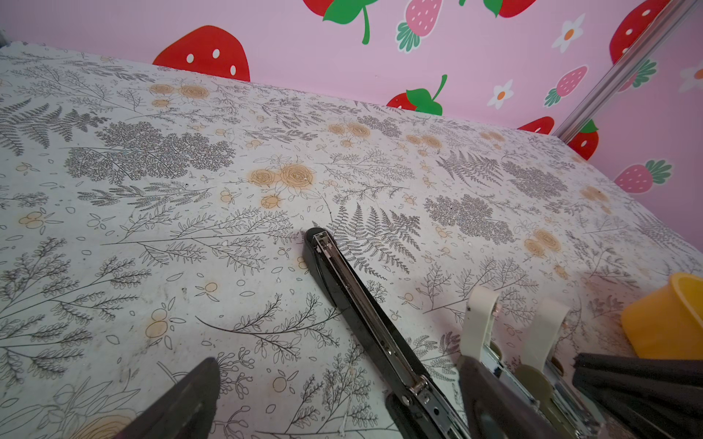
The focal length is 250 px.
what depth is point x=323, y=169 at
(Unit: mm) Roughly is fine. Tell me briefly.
Estimated at 334 millimeters.
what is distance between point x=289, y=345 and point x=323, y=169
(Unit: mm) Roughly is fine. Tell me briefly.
Approximately 217 millimeters.
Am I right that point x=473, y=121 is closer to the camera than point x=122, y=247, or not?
No
